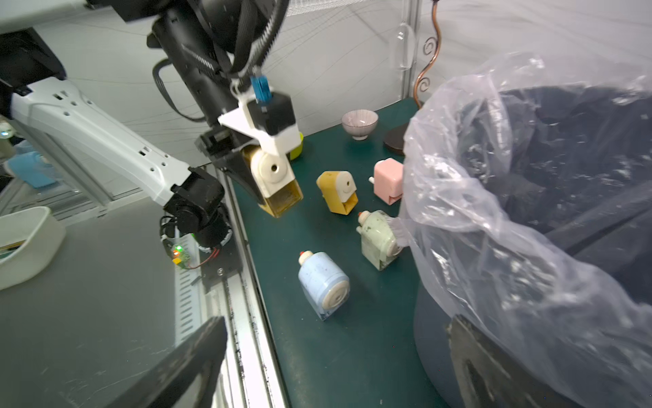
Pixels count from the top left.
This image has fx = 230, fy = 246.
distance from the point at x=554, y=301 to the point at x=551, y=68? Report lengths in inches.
7.9 in

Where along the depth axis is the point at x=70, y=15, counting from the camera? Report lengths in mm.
442 mm

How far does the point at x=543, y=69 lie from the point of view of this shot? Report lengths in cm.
19.1 cm

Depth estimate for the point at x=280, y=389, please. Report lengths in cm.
30.5 cm

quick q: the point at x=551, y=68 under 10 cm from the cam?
nope

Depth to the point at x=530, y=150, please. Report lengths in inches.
8.9 in

